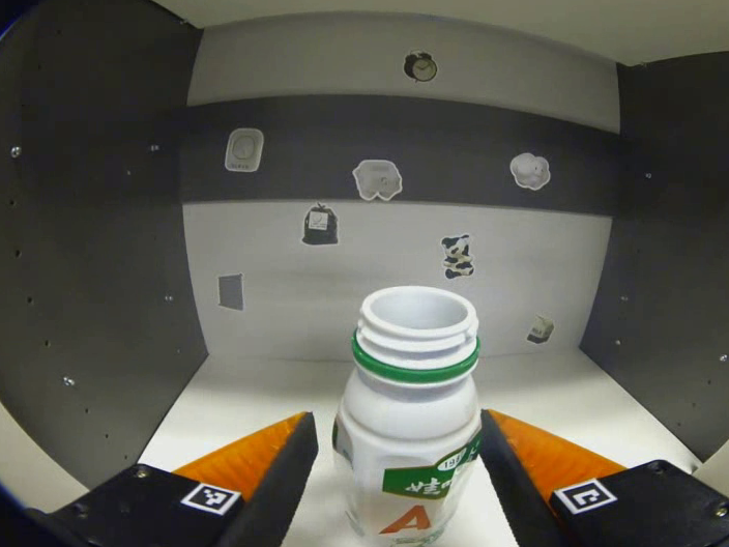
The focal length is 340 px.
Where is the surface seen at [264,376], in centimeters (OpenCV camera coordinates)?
(-11.5, 13.1, 34.8)

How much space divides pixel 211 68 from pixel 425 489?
417 mm

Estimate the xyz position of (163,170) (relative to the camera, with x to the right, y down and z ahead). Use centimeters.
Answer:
(-19.9, -11.1, 26.5)

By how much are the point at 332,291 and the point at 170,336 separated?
18.3cm

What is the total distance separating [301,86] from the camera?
27.4 cm

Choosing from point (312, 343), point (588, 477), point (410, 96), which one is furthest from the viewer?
point (312, 343)

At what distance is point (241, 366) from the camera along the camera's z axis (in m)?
0.36

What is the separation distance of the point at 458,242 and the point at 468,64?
0.725 feet

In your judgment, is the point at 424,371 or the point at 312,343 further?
the point at 312,343

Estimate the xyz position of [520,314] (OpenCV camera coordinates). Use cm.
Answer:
(18.7, 5.7, 36.6)

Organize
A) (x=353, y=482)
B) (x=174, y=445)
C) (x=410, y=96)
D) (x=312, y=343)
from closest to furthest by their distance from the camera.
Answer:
1. (x=353, y=482)
2. (x=174, y=445)
3. (x=410, y=96)
4. (x=312, y=343)

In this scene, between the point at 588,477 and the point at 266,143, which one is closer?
the point at 588,477

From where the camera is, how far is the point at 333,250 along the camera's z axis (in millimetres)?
333

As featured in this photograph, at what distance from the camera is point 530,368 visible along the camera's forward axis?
1.167 ft

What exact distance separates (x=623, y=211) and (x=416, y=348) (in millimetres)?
380

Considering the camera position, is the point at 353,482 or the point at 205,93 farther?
the point at 205,93

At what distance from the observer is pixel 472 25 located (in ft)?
0.82

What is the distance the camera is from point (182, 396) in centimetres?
29.4

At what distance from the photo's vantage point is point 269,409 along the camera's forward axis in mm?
297

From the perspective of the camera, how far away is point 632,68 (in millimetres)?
227

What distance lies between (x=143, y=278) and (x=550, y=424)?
41.1cm

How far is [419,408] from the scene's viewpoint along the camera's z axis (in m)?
0.09

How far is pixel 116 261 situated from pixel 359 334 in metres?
0.23
